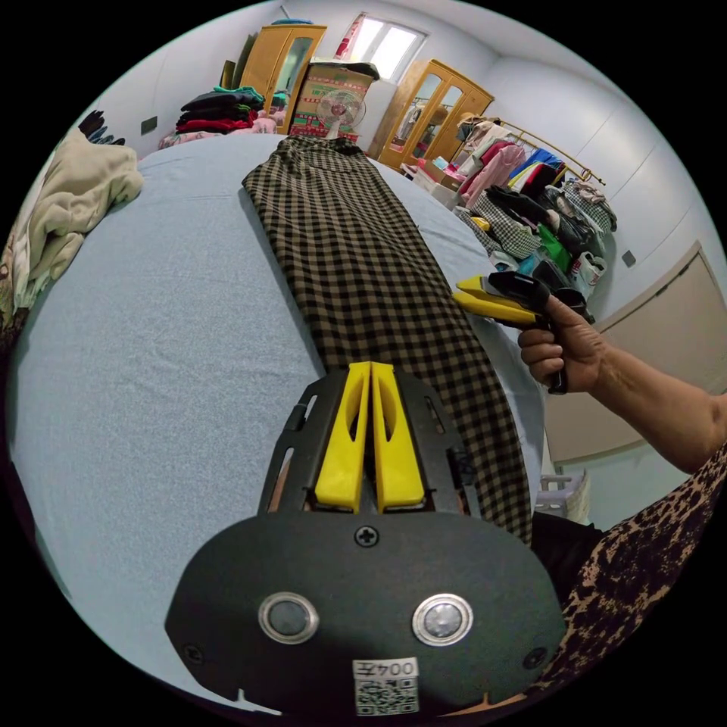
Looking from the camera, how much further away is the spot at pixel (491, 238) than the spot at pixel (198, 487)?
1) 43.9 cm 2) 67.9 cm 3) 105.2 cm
3
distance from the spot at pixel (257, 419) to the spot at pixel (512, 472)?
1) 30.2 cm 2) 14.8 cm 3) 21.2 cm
1
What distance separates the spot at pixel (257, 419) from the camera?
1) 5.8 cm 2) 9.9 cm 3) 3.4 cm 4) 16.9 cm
4
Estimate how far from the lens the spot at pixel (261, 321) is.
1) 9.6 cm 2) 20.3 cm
2
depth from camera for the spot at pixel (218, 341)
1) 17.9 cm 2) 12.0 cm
1
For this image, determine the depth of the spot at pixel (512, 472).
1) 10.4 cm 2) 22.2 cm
2
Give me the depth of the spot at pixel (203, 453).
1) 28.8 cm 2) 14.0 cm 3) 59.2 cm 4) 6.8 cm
2
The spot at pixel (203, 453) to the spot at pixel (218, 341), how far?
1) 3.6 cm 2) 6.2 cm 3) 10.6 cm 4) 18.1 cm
3
